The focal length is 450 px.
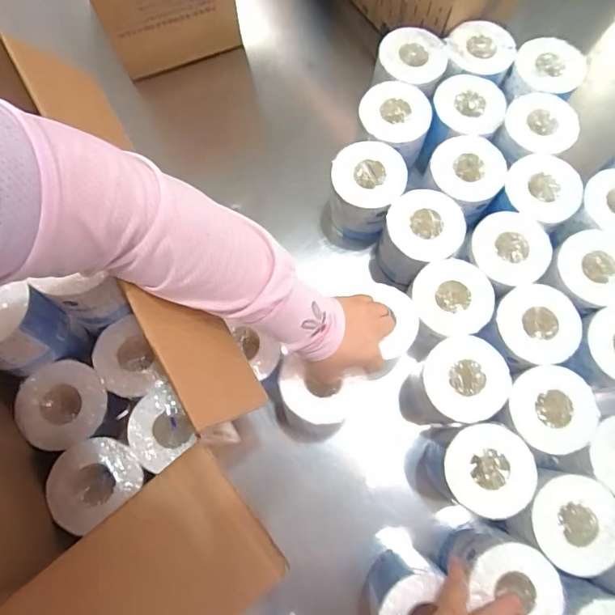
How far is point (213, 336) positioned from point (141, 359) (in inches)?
7.37

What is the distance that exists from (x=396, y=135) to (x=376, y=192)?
0.303ft

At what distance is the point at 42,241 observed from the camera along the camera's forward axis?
249 mm

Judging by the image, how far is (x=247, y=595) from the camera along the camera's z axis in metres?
0.280

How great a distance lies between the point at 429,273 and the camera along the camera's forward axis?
57.3 cm

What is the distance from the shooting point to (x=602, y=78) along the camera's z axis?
79.3cm

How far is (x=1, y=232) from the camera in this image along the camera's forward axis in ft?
0.742

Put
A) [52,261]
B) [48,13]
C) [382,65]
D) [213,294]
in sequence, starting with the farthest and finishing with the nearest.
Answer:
[48,13] → [382,65] → [213,294] → [52,261]

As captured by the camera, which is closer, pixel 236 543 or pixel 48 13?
pixel 236 543

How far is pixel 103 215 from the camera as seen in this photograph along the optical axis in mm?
271

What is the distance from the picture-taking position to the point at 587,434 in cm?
51.1

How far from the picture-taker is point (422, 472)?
600 mm

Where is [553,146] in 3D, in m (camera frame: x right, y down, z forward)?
(0.334, -0.218, 0.619)

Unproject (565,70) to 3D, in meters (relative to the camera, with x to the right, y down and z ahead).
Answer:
(0.372, -0.341, 0.656)

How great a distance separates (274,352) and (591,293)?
0.396 meters

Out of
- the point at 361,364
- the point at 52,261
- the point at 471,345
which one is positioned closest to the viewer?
the point at 52,261

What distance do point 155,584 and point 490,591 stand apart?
367mm

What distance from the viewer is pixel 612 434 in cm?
51.7

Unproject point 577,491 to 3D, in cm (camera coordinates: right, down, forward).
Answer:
(29.5, 20.1, 49.6)

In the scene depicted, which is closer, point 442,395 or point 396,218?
point 442,395

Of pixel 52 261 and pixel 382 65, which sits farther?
pixel 382 65

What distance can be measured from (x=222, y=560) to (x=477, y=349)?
14.86 inches
